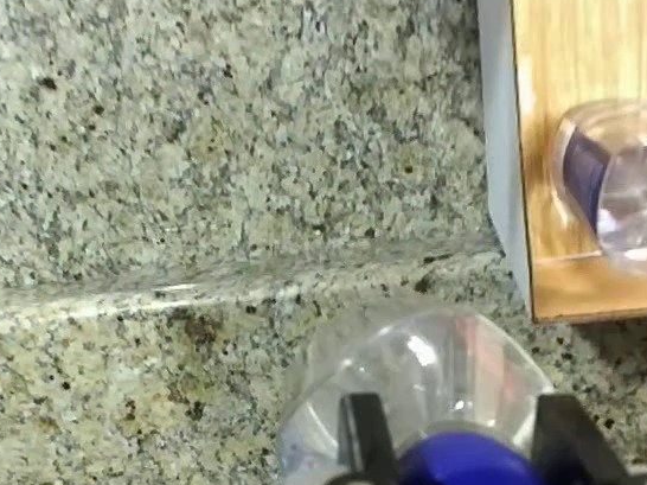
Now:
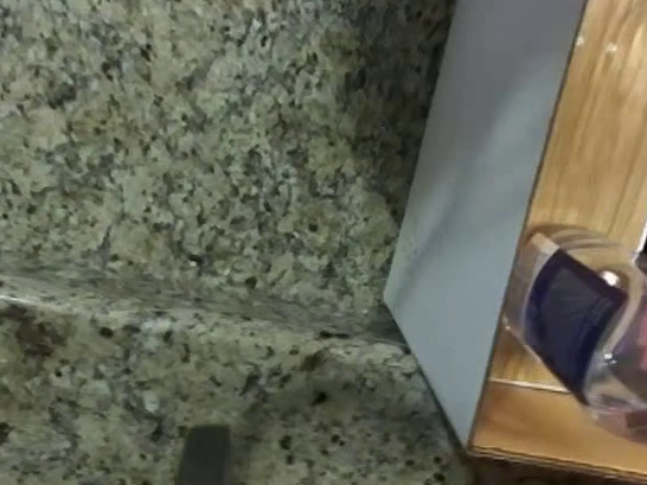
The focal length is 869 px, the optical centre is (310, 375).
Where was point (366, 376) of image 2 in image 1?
[473, 285]
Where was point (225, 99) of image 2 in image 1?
[301, 86]
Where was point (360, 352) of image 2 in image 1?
[462, 266]
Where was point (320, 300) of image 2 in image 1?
[434, 230]
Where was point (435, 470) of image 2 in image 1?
[561, 350]
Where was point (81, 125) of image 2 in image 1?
[196, 148]
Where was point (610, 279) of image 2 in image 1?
[605, 144]
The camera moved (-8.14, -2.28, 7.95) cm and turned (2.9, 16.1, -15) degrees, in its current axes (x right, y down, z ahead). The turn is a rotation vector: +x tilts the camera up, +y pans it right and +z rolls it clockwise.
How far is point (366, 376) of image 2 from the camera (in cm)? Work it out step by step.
Same point in image 1: (473, 285)
Lens distortion: small
With the camera's turn undone = (473, 285) rotated by (-2.9, -16.1, 15) degrees = (241, 343)
Parallax in x = 241 - 366 = -125 px
Pixels from centre = 241 - 310 = -69 px
Depth = (focal length * move right - pixels from centre * move ahead) / parallax = (869 * (-8.14) - (-69) * 7.95) / (-125) = (-7073.66 - (-548.55)) / (-125) = -6525.11 / (-125) = 52.2 cm
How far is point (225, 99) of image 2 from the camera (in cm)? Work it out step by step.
Same point in image 1: (301, 86)
Lens distortion: small
With the camera's turn undone = (301, 86) rotated by (-2.9, -16.1, 15) degrees = (127, 101)
Parallax in x = 127 - 225 = -98 px
Pixels from centre = 127 - 310 = -183 px
Depth = (focal length * move right - pixels from centre * move ahead) / parallax = (869 * (-8.14) - (-183) * 7.95) / (-98) = (-7073.66 - (-1454.85)) / (-98) = -5618.81 / (-98) = 57.3 cm
